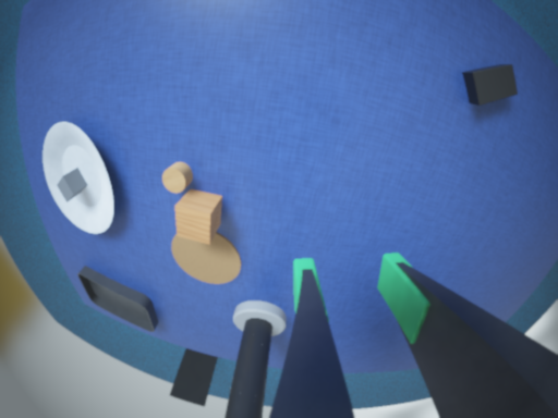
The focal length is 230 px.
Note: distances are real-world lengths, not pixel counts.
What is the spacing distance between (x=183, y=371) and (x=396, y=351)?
188.3cm

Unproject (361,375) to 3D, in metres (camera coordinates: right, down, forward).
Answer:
(0.904, 1.826, 1.941)

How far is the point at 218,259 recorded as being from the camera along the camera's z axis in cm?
30.1

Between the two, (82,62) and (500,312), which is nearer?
(82,62)

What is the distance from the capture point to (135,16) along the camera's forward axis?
15.2 centimetres

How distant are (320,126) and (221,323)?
0.388 m

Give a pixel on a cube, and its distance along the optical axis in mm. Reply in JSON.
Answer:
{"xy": [198, 216], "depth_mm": 223}

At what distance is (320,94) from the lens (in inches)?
7.55

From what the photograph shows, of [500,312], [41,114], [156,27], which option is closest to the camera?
[156,27]

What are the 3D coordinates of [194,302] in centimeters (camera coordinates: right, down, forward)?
(-15.2, 16.7, 36.9)

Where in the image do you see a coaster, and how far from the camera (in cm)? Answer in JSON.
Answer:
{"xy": [207, 258], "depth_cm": 30.3}

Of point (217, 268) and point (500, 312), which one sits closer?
point (217, 268)

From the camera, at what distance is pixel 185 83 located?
0.636 ft

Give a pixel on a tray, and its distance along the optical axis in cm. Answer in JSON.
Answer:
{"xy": [118, 302], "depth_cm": 42.2}

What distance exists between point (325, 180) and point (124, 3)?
1.039 ft

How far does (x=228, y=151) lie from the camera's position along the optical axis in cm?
22.9

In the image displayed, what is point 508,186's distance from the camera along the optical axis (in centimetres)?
20.6

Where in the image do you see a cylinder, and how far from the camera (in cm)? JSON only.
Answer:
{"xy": [177, 176], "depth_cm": 22.6}

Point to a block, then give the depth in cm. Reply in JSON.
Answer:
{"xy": [489, 84], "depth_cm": 13.8}

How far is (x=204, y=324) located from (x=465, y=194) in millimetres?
502

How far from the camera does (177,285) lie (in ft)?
1.153

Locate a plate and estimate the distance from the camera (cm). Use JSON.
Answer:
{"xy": [79, 155], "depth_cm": 23.8}

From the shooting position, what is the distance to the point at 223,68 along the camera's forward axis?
0.608 feet
